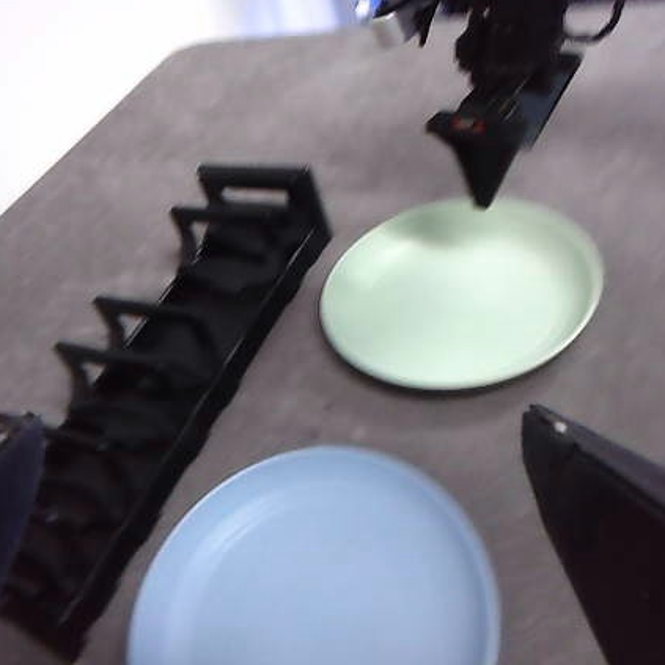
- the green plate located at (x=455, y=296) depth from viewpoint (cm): 55
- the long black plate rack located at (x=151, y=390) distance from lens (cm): 54
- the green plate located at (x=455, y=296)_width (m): 0.20
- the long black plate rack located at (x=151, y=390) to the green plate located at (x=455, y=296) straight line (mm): 242
